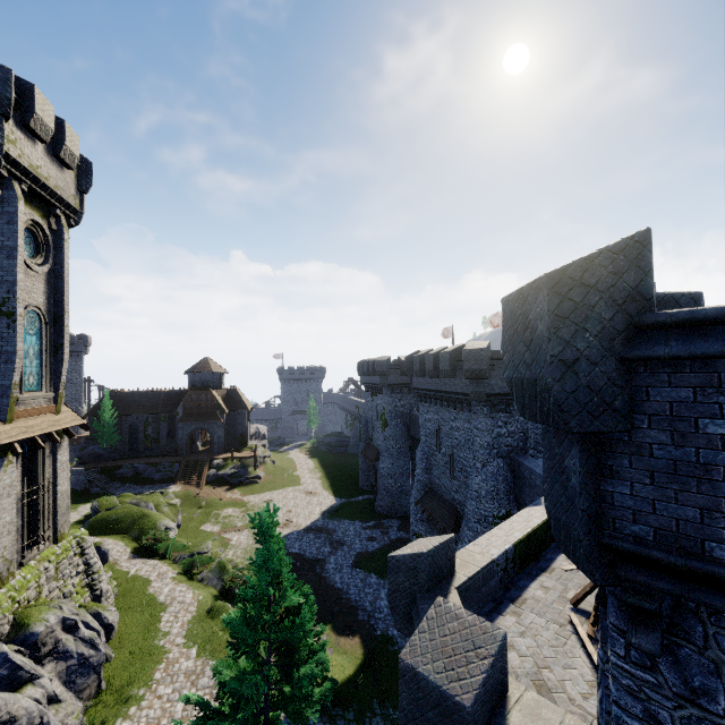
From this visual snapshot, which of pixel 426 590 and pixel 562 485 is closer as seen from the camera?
pixel 562 485

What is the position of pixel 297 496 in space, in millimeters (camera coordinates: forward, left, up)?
(45000, 8086, -16664)

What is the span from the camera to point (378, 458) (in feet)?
141

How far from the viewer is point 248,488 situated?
47531 millimetres

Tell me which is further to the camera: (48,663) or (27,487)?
(27,487)

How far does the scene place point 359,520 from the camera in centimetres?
3838

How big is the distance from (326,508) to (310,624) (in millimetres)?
32105

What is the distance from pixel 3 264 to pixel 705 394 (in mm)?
21563

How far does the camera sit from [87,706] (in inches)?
572

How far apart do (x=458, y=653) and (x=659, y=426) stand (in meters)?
4.81

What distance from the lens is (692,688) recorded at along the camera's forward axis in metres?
4.01

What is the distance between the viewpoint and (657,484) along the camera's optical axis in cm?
385

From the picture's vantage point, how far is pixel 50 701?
1326 cm

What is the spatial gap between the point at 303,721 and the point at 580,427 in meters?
13.8

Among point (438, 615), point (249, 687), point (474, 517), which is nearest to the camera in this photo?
point (438, 615)

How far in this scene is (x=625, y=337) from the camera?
4027 millimetres

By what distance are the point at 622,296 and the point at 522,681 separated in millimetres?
7958

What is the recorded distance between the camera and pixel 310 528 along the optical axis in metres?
36.1

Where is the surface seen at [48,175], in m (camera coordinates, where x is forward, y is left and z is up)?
(16.86, 14.62, 8.72)

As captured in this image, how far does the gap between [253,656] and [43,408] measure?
14975mm

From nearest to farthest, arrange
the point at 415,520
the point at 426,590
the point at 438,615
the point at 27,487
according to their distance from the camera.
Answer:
the point at 438,615 → the point at 426,590 → the point at 27,487 → the point at 415,520

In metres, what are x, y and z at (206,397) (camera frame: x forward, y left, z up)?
(51.66, 22.20, -4.92)

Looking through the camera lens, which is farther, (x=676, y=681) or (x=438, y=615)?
(x=438, y=615)
